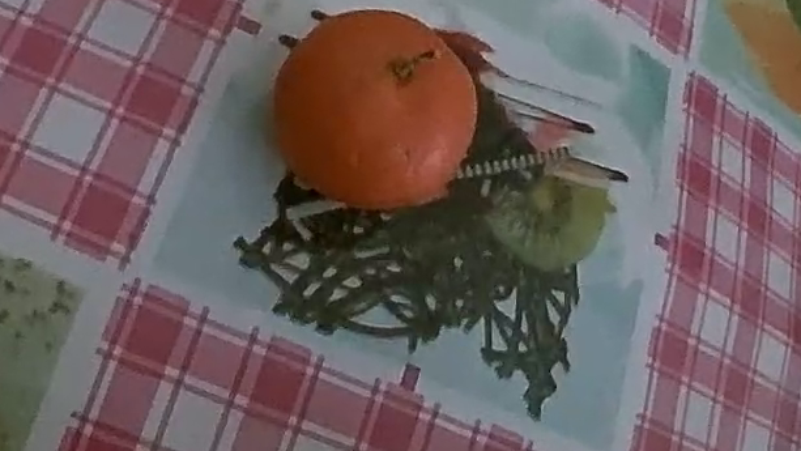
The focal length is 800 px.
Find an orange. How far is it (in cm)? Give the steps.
Location: (374, 106)
Opposite edges: (273, 110), (477, 110)
Apparent size = 477 − 273 = 204 px
True size ≈ 3.9 cm
Depth = focal length × true size / apparent size = 800 × 3.9 / 204 = 15.3 cm
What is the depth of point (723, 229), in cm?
20.3
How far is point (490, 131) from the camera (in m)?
0.184
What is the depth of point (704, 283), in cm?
19.6
